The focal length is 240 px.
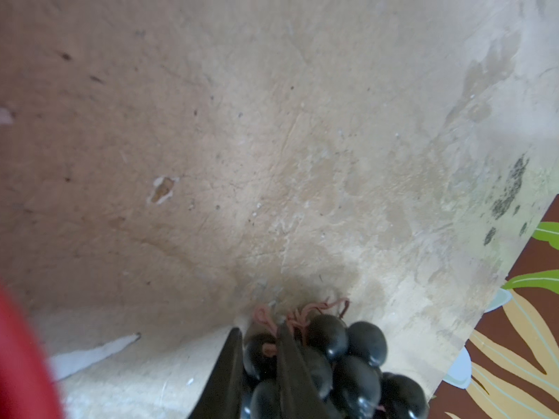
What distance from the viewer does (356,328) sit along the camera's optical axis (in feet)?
0.38

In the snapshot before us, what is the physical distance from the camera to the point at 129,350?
0.08 metres

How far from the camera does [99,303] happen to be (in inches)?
2.82

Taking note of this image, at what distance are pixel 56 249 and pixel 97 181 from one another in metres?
0.02

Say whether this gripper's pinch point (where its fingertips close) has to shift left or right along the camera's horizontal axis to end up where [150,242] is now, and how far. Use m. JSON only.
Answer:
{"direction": "left", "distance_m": 0.033}

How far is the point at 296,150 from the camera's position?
0.312 feet

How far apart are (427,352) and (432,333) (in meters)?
0.03

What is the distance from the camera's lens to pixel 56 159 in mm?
55

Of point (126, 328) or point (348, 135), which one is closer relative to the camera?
point (126, 328)

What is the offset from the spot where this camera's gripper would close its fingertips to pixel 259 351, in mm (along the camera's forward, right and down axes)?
(8, 1, 7)

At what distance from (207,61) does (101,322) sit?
86mm

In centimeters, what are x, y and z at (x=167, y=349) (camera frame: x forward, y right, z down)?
(9.1, -4.6, 5.3)

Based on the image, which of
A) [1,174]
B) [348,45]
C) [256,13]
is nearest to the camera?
[1,174]

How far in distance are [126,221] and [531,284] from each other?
52.5 cm

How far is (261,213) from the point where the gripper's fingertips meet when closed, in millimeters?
49

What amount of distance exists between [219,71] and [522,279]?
1.680ft

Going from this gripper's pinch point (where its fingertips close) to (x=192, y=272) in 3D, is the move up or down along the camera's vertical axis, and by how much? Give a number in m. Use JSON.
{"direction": "up", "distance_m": 0.028}

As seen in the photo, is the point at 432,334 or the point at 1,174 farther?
the point at 432,334

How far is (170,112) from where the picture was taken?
6.6 cm

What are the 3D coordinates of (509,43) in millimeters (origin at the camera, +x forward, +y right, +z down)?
(153, 135, -93)

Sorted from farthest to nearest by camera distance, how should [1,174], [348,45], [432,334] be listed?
[432,334], [348,45], [1,174]

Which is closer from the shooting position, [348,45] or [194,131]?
[194,131]

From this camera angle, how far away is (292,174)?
9.8 centimetres

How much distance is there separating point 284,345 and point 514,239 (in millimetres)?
344

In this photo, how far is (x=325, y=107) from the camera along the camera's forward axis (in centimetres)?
9.6

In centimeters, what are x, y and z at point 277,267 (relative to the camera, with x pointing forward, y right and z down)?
(11.0, -0.1, 2.5)

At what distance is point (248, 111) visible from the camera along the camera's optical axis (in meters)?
0.08
